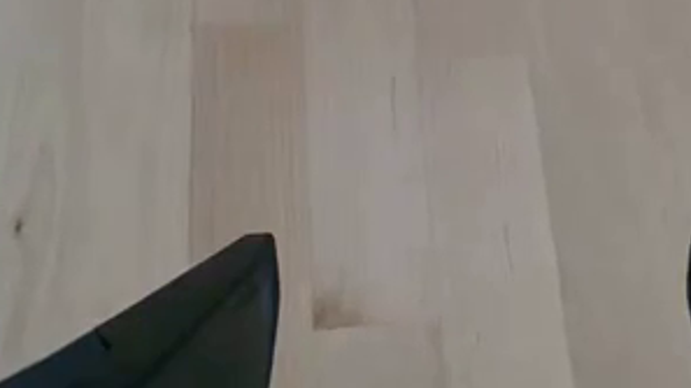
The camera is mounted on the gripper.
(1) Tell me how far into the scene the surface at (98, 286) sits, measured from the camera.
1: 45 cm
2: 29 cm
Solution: 2
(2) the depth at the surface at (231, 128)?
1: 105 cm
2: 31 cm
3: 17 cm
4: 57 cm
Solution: 2
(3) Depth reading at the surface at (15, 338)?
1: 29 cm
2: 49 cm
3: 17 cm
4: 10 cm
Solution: 1
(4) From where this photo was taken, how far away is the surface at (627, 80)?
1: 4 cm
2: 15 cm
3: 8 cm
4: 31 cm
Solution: 4
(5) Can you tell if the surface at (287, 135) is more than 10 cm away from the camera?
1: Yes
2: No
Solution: 1
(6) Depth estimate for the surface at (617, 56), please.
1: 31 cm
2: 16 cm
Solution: 1
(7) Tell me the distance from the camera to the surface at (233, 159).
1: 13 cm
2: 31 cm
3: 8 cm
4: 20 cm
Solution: 2
